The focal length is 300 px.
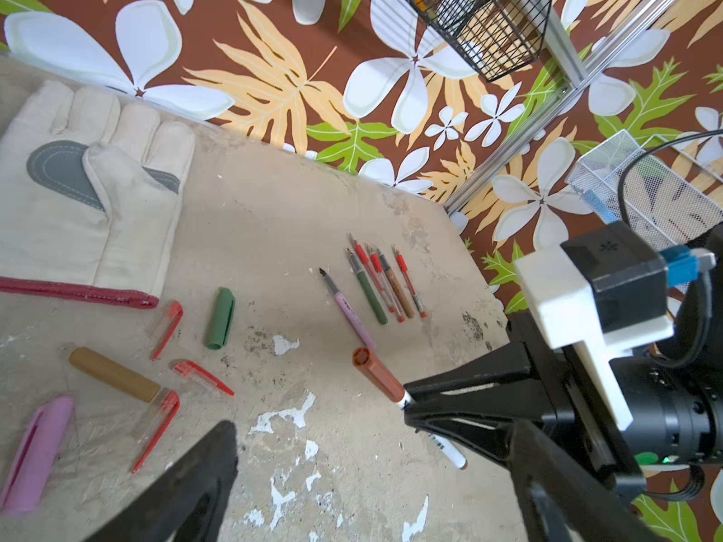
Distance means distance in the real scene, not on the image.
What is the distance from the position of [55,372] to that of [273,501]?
0.18 metres

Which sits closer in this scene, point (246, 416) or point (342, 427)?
point (246, 416)

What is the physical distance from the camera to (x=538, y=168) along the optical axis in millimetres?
715

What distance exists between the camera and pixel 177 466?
0.08m

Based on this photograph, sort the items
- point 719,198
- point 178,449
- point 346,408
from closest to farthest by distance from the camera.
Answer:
point 178,449, point 346,408, point 719,198

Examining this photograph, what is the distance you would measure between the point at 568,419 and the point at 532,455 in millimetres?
88

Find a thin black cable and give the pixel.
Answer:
(622, 197)

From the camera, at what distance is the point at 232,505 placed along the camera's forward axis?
23.2cm

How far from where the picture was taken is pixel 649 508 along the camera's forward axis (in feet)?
1.75

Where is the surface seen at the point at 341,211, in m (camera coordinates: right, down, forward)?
(-0.033, -0.097, 0.525)

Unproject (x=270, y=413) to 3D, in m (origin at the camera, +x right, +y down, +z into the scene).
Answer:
(-0.082, 0.121, 0.281)

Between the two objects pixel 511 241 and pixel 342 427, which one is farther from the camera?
pixel 511 241

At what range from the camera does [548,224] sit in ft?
2.26

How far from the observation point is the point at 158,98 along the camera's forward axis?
1.432 feet

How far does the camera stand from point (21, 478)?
0.589 feet

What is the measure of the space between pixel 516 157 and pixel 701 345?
2.370 ft

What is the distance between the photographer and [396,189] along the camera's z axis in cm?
70.9

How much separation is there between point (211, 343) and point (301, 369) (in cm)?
9.1
